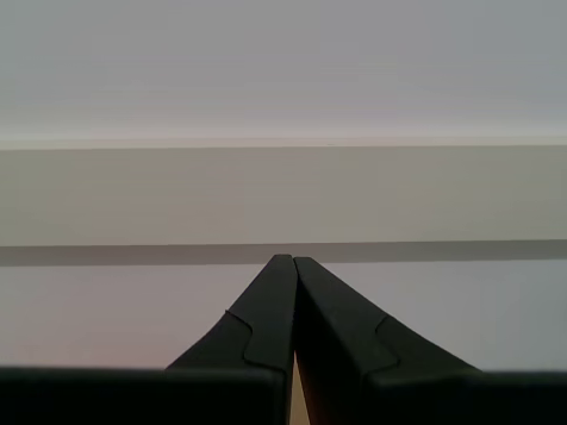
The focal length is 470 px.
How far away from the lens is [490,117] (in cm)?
34.2

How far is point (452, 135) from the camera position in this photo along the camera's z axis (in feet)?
1.115

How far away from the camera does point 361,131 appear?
324 millimetres

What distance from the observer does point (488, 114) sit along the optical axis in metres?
0.341
